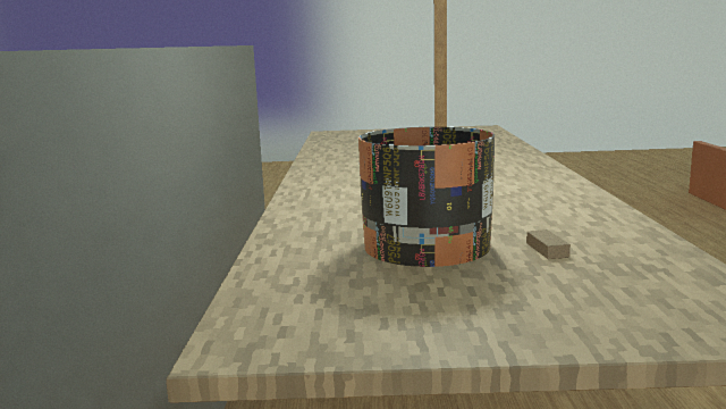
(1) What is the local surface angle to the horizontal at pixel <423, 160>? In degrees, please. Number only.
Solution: 90
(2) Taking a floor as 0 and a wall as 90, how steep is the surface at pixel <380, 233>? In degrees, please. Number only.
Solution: 88
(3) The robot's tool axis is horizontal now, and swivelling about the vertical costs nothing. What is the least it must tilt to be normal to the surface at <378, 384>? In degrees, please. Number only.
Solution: 0
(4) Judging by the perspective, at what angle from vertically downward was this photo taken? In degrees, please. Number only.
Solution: 76
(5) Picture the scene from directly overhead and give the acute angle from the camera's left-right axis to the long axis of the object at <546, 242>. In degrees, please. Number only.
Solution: 81
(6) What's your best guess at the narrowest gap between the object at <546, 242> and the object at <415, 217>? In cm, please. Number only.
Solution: 5.8
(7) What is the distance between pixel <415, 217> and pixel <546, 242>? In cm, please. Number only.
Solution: 21.1
